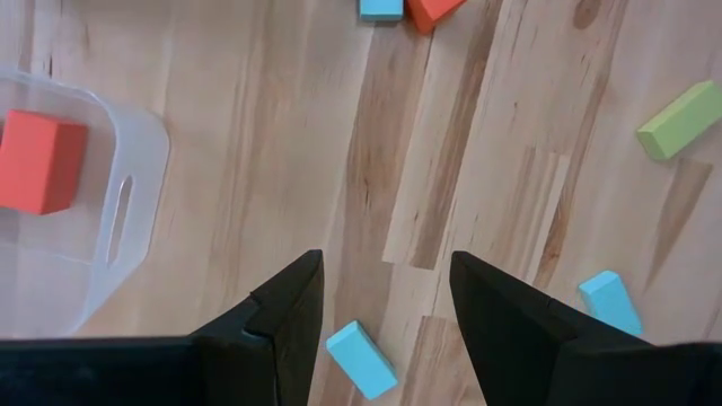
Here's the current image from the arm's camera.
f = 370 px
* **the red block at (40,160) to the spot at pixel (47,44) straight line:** 84 mm
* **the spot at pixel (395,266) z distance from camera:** 295 mm
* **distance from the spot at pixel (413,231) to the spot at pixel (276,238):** 107 mm
